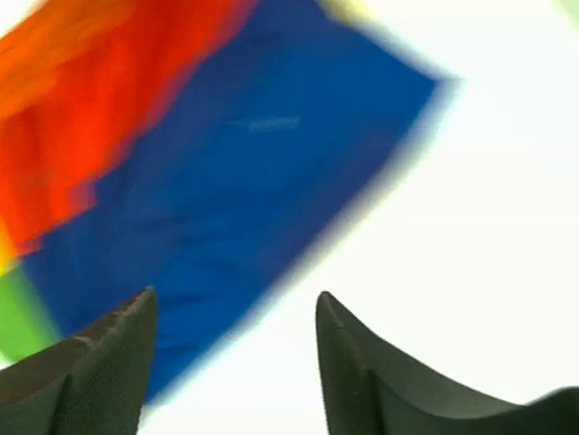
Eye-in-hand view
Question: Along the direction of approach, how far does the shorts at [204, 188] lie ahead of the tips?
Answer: About 13.5 centimetres.

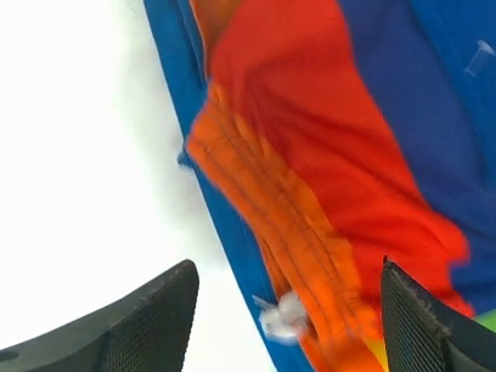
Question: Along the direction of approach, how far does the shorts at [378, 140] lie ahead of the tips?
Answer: About 10.9 centimetres.

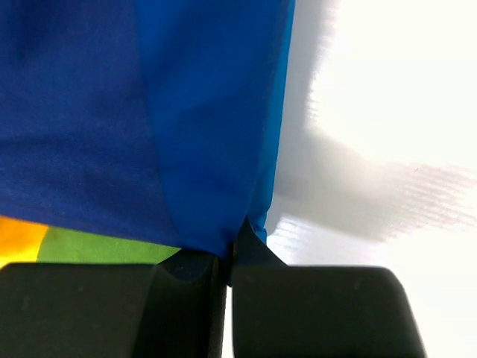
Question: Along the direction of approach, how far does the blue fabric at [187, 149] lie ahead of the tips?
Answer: About 2.0 centimetres.

